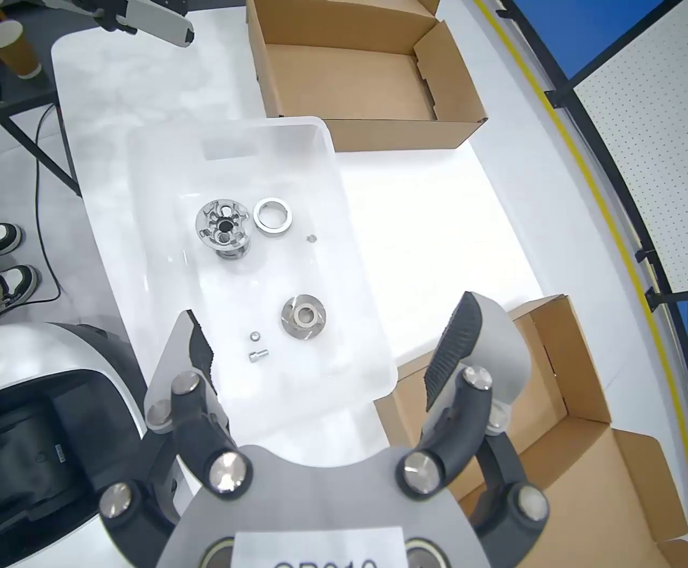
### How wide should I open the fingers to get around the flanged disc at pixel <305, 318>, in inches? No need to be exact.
My estimate is 2 in.

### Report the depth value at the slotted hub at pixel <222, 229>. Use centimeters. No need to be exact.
Somewhere near 28 cm.

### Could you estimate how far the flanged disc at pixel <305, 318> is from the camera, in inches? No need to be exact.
13 in.

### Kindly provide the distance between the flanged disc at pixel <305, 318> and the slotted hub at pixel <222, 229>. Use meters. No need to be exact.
0.14 m

